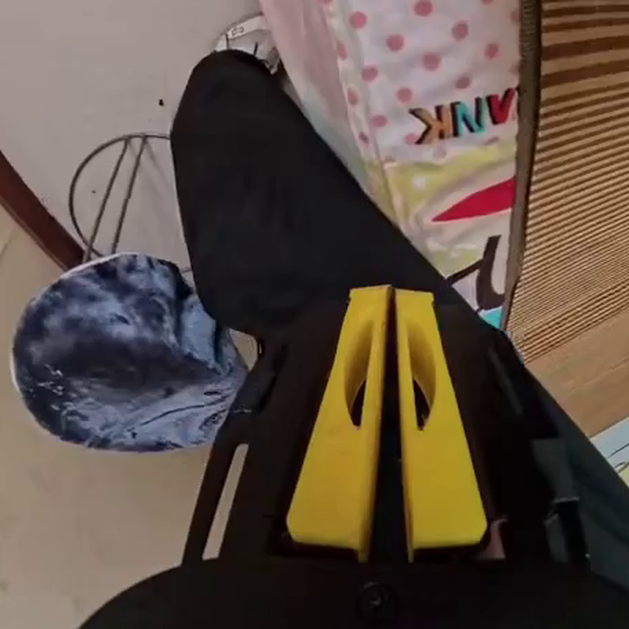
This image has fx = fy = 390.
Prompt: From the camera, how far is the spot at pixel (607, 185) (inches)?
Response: 10.6 in

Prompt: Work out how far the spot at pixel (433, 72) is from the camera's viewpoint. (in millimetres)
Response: 188 mm

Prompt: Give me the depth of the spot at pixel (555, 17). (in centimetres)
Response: 15.4 cm

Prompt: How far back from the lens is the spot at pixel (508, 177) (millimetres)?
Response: 245 mm

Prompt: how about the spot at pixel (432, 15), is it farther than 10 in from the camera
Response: no

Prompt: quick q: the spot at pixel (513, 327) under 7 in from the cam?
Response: no

